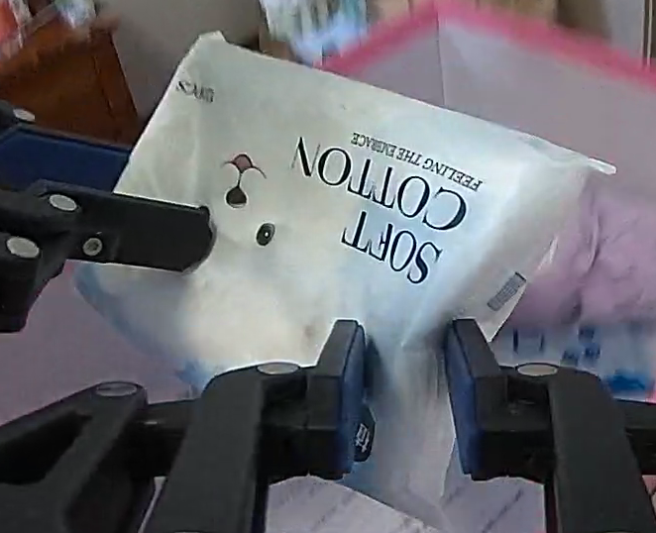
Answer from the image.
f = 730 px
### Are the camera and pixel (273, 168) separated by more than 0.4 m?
no

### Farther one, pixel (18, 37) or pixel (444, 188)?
pixel (18, 37)

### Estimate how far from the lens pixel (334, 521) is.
~0.287 m

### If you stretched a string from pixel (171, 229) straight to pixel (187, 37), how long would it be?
~1.481 m

